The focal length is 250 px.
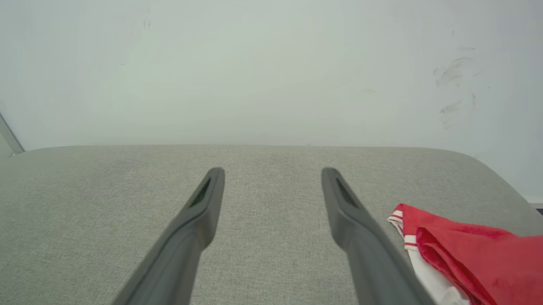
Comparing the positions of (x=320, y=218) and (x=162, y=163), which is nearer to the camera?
(x=320, y=218)

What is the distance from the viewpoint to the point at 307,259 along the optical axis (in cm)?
27.0

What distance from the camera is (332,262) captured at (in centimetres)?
26.6

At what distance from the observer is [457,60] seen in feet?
1.845

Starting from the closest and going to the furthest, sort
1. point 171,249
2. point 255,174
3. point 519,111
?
point 171,249 < point 255,174 < point 519,111

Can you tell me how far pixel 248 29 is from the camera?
1.915 feet

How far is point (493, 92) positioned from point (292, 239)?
646 mm

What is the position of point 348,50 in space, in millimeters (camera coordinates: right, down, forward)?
(182, -242, 582)

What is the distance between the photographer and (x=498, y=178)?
0.412 m

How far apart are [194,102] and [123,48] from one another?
0.224m

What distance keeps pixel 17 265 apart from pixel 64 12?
2.106 feet

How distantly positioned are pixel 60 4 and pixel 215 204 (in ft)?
2.738

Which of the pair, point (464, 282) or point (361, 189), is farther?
point (361, 189)

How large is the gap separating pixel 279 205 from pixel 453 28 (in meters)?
0.557

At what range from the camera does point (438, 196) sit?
35.4cm

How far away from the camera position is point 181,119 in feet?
2.366

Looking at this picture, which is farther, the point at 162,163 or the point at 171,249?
the point at 162,163

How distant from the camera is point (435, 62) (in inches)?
22.50

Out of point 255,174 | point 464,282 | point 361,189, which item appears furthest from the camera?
point 255,174

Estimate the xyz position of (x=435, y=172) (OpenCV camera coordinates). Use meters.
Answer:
(0.279, 0.034, 0.411)

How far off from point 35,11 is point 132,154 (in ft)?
1.667

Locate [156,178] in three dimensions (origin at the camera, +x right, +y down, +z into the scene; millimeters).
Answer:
(-202, 46, 425)

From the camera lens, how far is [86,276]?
266mm
